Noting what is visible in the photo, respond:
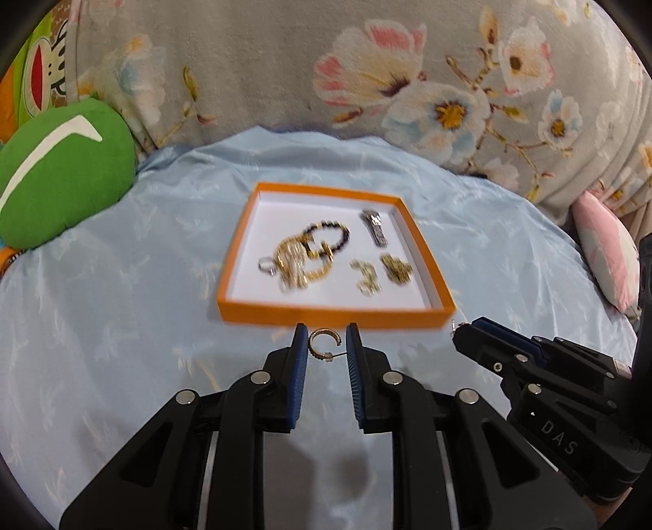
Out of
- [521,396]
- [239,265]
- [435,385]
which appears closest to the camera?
[521,396]

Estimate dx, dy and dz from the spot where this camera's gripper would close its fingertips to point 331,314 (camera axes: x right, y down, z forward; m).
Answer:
(0.004, 0.004, 0.061)

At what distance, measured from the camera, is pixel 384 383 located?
76mm

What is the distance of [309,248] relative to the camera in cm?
27.6

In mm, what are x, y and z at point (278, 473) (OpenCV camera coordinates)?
(-30, 132, 116)

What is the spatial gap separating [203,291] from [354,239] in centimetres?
18.6

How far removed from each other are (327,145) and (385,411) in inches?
15.02

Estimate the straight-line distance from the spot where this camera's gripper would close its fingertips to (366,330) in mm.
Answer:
91

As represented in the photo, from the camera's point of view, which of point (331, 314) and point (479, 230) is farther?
point (479, 230)

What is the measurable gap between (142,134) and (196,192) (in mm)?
239

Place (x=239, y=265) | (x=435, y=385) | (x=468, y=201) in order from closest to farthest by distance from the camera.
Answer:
(x=435, y=385), (x=239, y=265), (x=468, y=201)

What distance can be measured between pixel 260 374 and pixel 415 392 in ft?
0.17

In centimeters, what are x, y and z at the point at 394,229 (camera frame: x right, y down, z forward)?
(9.5, -4.9, 33.8)

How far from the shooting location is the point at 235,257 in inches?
8.95

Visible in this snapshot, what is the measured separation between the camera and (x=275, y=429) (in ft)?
0.22

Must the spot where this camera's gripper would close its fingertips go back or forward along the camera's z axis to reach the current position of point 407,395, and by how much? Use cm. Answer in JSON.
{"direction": "back", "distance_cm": 6.2}

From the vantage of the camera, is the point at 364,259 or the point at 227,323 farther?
the point at 364,259

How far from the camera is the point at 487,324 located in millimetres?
131

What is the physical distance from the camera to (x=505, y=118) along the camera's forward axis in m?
0.35

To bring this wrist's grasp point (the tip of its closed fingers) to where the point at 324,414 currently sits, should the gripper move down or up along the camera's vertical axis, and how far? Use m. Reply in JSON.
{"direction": "down", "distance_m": 0.070}

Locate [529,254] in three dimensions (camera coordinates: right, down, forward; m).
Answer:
(0.352, -0.018, 0.330)

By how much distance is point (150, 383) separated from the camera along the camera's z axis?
0.458ft

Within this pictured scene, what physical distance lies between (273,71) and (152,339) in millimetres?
410

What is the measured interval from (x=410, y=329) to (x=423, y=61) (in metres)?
0.41

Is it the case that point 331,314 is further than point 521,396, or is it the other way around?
point 331,314

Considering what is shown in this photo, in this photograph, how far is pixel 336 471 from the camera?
12.2 centimetres

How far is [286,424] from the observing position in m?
0.07
